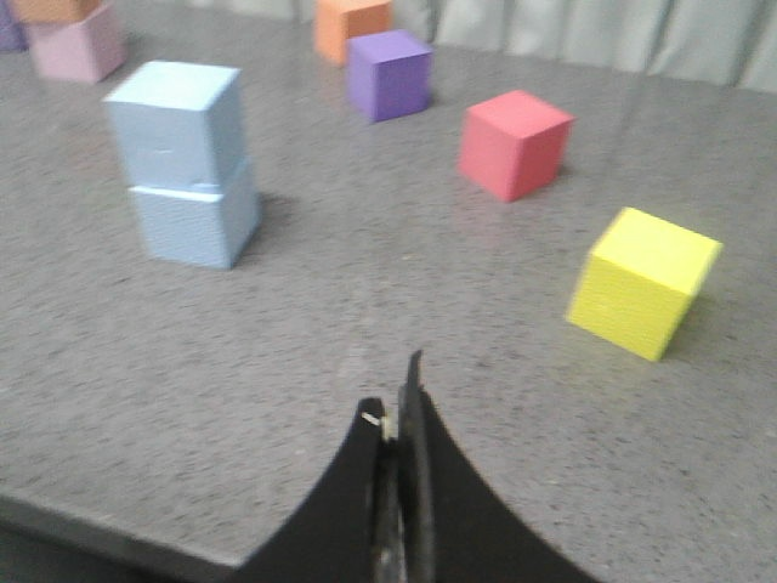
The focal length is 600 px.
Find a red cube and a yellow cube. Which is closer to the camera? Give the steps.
Red cube: pixel (514, 140), depth ≈ 46.2 cm
Yellow cube: pixel (648, 264), depth ≈ 35.3 cm
Depths: 35.3 < 46.2
Closer: yellow cube
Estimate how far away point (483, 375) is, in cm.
36.2
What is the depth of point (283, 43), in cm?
71.8
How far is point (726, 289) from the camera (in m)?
0.43
